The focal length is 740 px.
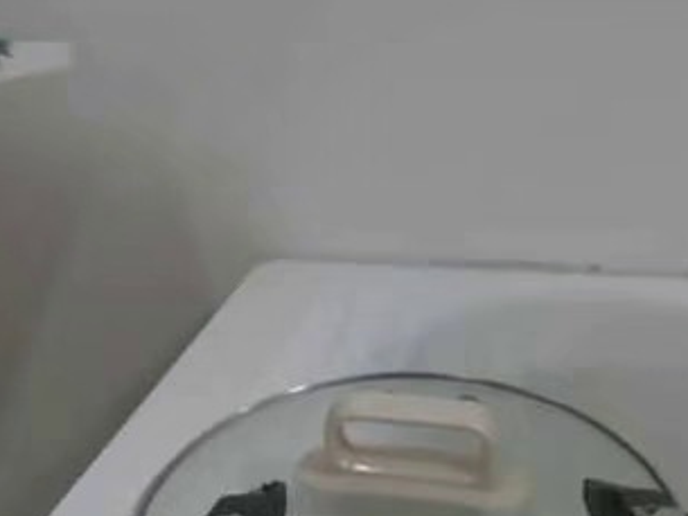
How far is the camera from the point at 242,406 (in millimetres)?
488

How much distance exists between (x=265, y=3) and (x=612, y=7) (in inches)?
11.56

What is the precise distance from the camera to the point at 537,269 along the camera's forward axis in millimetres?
686

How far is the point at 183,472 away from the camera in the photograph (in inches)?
16.55

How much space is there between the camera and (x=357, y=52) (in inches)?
26.16

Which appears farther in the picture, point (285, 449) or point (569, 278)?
point (569, 278)

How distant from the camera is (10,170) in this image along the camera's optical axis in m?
0.77

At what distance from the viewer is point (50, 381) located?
2.800ft

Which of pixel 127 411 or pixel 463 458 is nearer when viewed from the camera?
pixel 463 458

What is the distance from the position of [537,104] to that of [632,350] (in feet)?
0.77

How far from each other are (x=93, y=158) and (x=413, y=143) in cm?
31.5

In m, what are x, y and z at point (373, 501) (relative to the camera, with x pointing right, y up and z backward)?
(0.016, -0.129, -0.383)

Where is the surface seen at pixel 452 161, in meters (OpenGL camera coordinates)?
(0.100, 0.087, -0.678)

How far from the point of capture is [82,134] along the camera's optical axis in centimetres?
74.4

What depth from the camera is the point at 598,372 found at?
50.5 cm

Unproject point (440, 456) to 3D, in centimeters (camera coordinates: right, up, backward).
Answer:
(4.9, -9.9, -36.1)

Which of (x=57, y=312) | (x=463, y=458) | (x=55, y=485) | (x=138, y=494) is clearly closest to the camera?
(x=463, y=458)

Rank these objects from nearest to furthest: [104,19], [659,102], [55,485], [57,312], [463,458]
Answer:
[463,458], [659,102], [104,19], [57,312], [55,485]

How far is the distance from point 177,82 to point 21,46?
15.8cm

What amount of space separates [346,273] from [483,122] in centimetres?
18.4

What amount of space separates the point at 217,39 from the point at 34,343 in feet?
1.31

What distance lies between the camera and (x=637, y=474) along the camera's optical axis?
391 mm

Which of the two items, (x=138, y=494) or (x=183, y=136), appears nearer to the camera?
(x=138, y=494)
